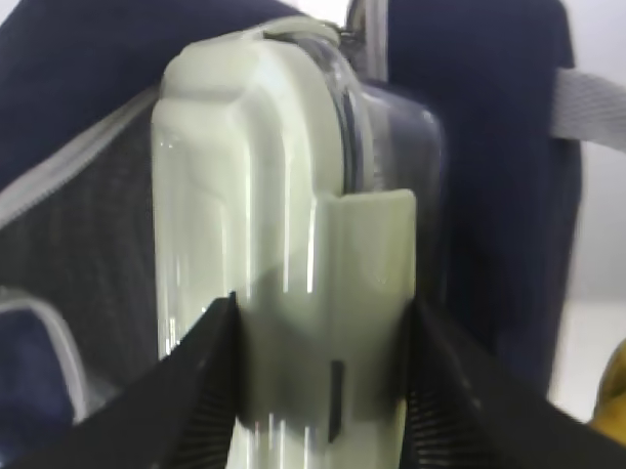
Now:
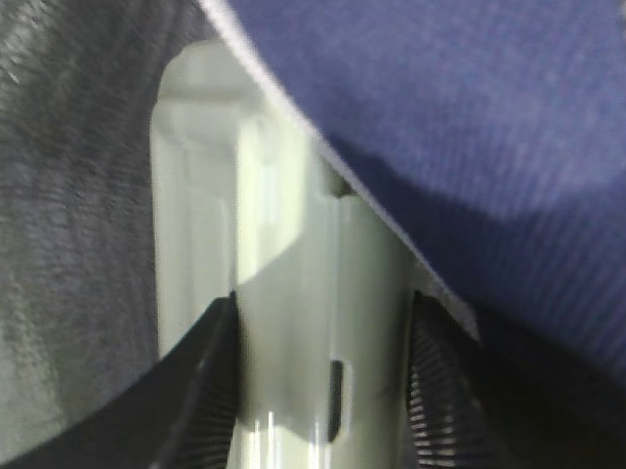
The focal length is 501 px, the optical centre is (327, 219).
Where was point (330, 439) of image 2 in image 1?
moved
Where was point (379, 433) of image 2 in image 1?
moved
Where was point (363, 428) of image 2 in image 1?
moved
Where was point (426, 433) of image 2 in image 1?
on the gripper
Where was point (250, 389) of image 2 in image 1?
moved
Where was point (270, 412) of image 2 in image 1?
moved
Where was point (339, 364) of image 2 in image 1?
moved
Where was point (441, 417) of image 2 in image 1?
on the gripper
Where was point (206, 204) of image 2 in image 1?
moved
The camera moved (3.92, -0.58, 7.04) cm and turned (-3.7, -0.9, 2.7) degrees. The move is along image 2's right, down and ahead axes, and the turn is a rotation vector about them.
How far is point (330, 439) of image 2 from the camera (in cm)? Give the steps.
In image 1: it moved, so can't triangulate
Depth ≈ 10.7 cm
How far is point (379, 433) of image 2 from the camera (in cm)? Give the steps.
In image 1: it moved, so can't triangulate
Depth ≈ 11.0 cm
